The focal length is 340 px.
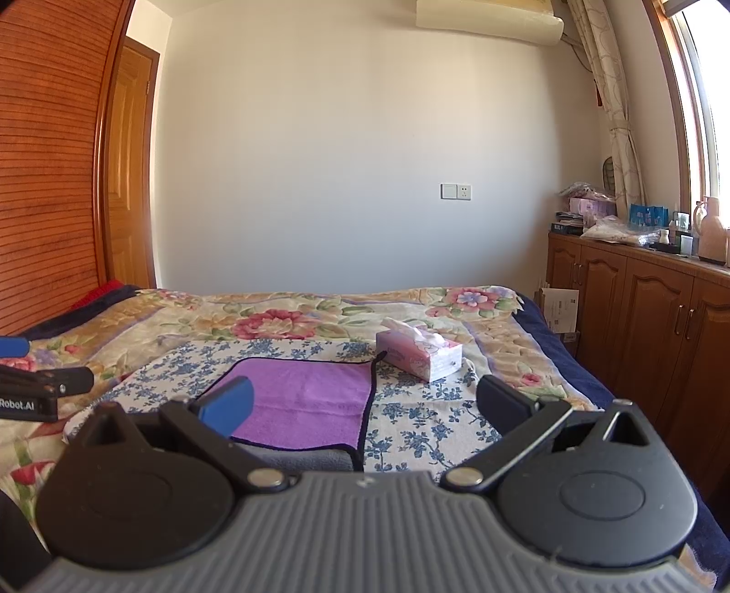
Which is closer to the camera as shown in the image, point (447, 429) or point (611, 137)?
point (447, 429)

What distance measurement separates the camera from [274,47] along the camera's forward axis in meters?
1.643

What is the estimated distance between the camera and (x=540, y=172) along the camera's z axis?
1.748 meters

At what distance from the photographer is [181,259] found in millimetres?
2038

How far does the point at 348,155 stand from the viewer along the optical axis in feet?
5.965

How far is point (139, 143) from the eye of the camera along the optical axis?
5.531 feet

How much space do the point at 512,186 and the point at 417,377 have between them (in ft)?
5.310

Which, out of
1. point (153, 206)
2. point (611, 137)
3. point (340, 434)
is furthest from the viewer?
point (153, 206)

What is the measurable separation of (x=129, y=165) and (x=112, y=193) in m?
0.247

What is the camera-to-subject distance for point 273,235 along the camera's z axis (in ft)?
6.446

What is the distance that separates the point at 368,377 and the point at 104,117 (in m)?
1.325

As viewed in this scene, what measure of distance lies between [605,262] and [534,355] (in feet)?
2.937

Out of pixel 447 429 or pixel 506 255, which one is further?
pixel 506 255

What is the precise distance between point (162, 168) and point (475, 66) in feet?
7.011

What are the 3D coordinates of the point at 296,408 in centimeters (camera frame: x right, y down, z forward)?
(-11.0, 17.2, 50.4)

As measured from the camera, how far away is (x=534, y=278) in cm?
191.5

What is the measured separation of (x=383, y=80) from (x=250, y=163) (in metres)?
0.936

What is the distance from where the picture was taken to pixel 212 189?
6.255 feet

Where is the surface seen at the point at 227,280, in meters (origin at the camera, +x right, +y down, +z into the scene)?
(-0.900, -0.121, 2.055)

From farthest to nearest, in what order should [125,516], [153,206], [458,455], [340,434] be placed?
1. [153,206]
2. [340,434]
3. [458,455]
4. [125,516]

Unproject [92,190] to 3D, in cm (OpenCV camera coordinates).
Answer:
(-101.8, -40.3, 89.6)

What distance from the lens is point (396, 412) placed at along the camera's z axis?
0.503 meters

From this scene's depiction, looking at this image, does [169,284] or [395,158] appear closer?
[395,158]
